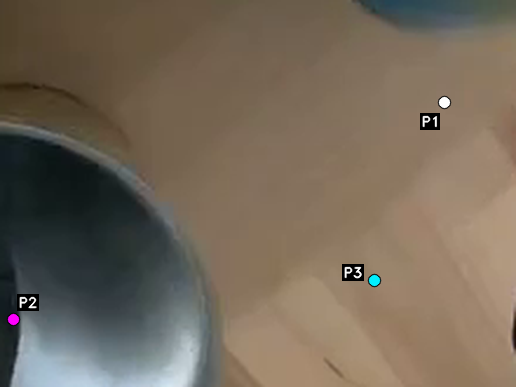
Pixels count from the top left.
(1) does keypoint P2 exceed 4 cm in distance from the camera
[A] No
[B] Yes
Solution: B
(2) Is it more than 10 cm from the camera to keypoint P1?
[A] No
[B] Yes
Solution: B
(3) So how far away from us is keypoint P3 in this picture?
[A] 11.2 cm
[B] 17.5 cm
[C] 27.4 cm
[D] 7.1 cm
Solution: C
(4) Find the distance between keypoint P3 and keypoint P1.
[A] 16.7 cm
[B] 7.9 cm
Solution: B
